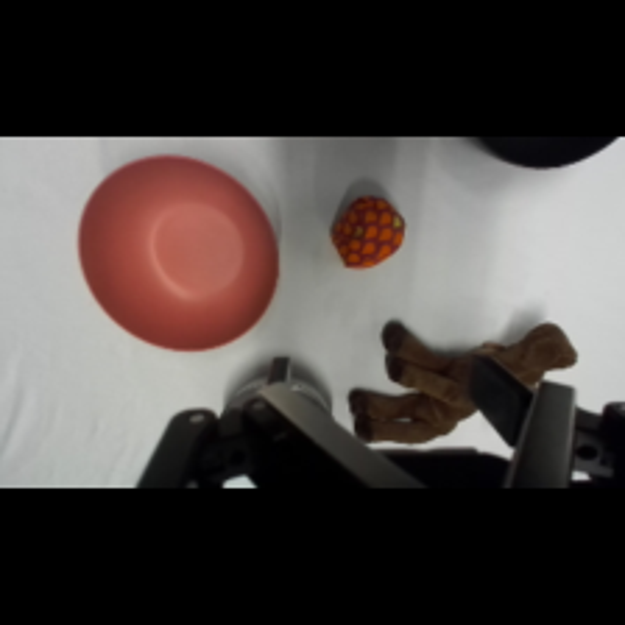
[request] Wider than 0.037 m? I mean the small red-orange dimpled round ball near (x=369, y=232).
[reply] yes
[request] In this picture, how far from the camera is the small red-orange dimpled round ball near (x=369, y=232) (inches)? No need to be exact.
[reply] 12 in, roughly.
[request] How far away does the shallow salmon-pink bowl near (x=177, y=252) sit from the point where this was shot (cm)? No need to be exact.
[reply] Roughly 35 cm.
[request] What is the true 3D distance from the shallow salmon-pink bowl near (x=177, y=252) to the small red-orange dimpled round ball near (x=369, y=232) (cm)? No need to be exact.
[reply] I'd say 20 cm.
